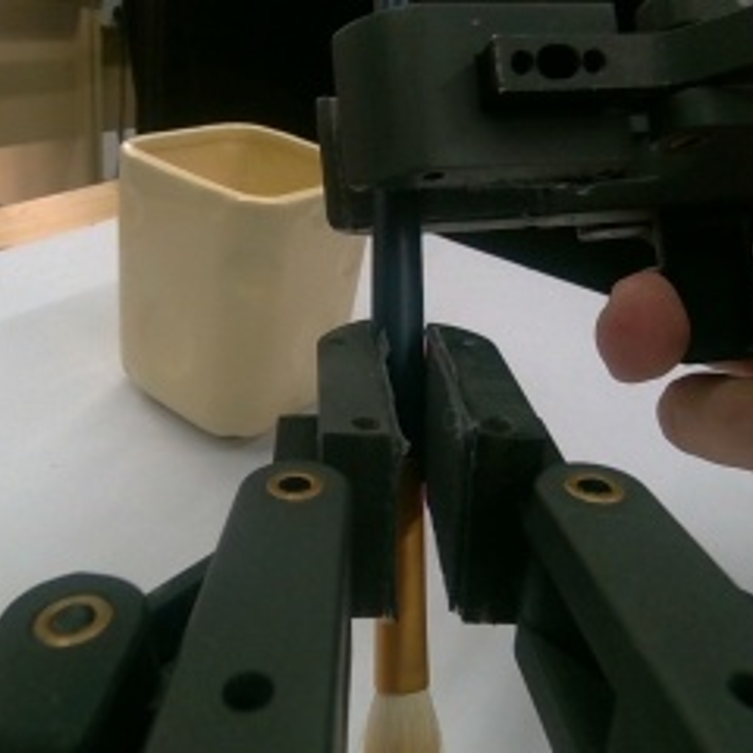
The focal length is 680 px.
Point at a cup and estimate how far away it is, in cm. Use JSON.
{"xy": [236, 261], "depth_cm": 24.3}
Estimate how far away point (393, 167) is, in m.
0.10
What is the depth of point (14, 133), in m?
1.64
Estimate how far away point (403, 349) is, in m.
0.10
